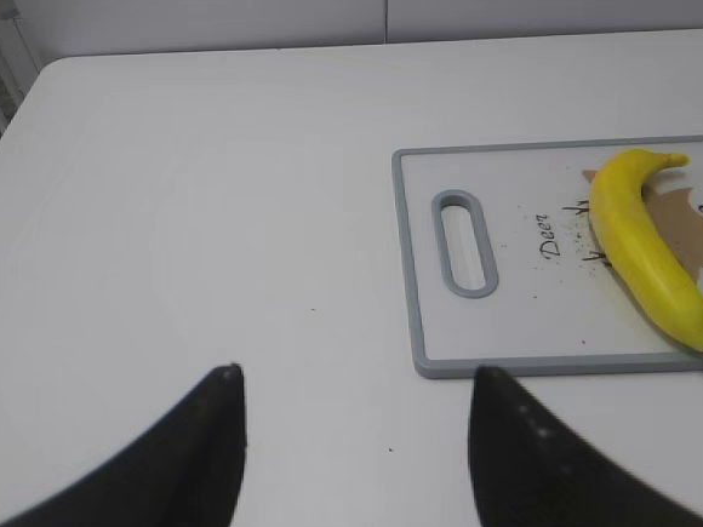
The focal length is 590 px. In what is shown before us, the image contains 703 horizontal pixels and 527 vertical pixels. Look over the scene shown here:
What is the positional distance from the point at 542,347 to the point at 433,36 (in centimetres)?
41.4

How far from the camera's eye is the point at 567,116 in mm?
573

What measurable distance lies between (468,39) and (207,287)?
16.74 inches

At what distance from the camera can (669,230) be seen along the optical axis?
0.465 meters

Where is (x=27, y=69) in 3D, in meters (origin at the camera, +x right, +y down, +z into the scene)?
(-0.401, -0.240, 0.734)

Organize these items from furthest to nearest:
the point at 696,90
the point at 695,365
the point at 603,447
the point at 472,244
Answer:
the point at 696,90
the point at 472,244
the point at 695,365
the point at 603,447

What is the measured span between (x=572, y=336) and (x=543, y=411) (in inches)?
13.03

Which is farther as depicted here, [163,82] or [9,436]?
[163,82]

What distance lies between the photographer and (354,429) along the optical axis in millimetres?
373

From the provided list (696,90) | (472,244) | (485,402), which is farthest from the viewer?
(696,90)

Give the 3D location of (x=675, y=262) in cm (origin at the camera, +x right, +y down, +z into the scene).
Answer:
(21.7, -0.1, 40.4)

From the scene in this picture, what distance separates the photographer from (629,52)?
64.1cm

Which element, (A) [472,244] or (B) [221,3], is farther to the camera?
(B) [221,3]

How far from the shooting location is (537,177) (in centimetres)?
51.2

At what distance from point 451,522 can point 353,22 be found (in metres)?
0.521

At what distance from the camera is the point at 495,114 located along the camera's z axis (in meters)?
0.579

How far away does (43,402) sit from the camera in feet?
1.286

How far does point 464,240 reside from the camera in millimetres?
470

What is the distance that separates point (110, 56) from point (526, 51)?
46.5 cm

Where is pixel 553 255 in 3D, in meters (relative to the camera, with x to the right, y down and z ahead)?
(0.153, -0.007, 0.454)

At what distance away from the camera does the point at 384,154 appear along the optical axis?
0.545m

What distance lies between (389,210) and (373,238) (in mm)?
34

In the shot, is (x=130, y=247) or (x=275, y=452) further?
(x=130, y=247)
